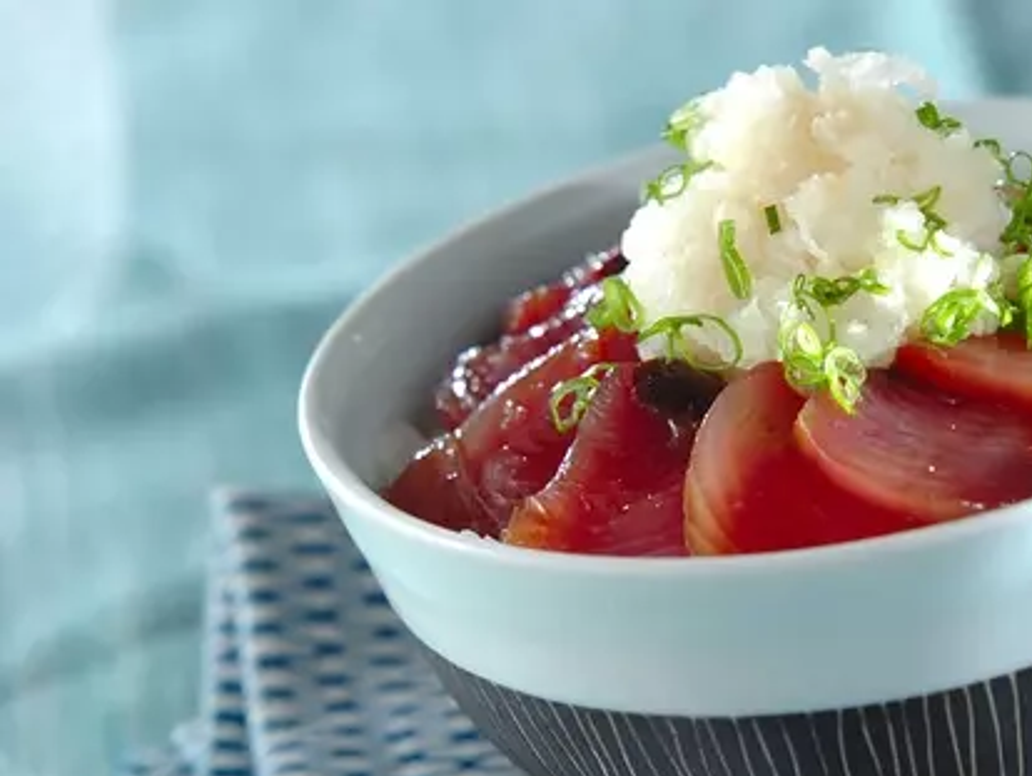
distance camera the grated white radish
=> around 39.9 centimeters
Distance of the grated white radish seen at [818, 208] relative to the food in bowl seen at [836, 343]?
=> around 2.2 centimeters
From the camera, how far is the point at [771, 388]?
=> around 38.9 centimeters
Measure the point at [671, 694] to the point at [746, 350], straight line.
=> around 5.0 centimeters
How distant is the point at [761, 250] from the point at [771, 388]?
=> around 2.4 centimeters
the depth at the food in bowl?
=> around 38.6 centimeters
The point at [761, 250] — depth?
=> around 40.4 centimeters
